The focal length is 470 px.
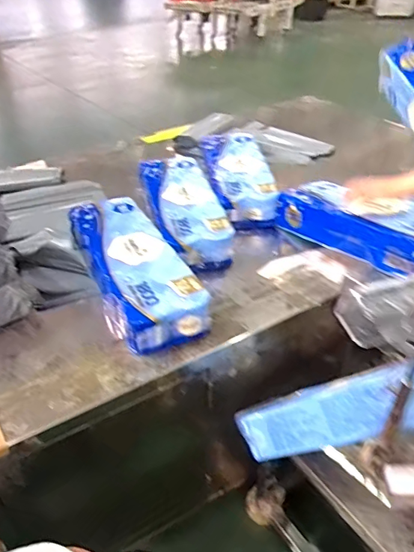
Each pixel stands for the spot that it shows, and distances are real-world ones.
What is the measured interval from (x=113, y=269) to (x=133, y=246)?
0.115 metres

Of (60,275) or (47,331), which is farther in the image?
(60,275)

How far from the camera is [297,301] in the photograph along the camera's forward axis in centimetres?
128.6

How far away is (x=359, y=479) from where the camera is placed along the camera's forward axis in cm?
119.2

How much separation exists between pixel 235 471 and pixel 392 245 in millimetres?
950

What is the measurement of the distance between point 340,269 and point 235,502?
87.0cm

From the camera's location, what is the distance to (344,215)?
1.375 m

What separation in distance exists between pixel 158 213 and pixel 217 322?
538 mm

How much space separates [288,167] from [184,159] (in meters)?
0.517

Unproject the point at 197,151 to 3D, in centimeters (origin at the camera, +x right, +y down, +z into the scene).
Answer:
(-4.9, -58.3, 225.8)

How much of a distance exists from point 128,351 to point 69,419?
0.222m

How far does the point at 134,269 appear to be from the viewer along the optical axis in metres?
1.240

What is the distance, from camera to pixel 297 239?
1.680 m

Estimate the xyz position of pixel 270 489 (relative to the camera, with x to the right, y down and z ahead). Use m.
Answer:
(0.212, 0.725, 1.578)

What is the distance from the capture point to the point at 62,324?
49.52 inches

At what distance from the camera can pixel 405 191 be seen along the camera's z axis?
126.2 cm

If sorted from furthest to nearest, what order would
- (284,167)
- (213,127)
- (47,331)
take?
(213,127) → (284,167) → (47,331)

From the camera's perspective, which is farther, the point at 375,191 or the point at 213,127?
the point at 213,127

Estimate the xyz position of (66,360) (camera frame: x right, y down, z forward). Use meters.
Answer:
(-0.342, 0.206, 1.121)

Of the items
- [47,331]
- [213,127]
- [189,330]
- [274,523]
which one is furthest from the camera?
[213,127]

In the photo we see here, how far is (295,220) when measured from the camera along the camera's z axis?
1537 mm

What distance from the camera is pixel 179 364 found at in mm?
1118
